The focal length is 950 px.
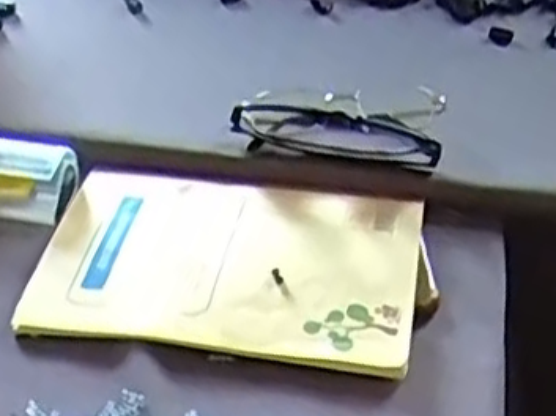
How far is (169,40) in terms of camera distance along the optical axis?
2.494 feet

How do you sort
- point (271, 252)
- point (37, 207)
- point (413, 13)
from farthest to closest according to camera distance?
point (413, 13), point (37, 207), point (271, 252)

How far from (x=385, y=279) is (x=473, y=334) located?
5.7cm

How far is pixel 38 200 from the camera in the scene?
594 mm

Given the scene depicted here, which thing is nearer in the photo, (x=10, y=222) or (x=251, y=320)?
(x=251, y=320)

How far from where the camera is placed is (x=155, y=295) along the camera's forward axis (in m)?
0.518

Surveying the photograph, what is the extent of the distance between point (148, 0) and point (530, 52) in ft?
0.990

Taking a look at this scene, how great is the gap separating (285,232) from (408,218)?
76 millimetres

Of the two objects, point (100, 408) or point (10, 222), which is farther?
point (10, 222)

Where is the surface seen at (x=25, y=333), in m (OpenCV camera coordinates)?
(-0.133, 0.066, 0.511)

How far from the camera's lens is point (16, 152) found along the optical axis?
1.936 feet

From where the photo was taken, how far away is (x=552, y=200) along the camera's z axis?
0.569 m

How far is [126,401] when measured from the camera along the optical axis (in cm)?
46.7

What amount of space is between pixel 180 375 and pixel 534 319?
0.251m

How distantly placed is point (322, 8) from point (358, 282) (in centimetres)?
33.7

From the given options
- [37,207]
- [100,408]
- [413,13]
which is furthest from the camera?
[413,13]

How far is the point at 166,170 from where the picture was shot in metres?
0.619

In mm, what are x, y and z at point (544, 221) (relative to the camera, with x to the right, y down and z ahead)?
(162, 8, 572)

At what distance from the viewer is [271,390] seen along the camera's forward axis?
0.483 metres

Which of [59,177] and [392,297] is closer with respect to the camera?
[392,297]

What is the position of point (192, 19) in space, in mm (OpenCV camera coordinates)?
(-67, -148, 773)

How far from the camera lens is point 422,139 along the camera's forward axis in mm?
591

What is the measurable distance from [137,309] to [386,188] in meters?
0.177
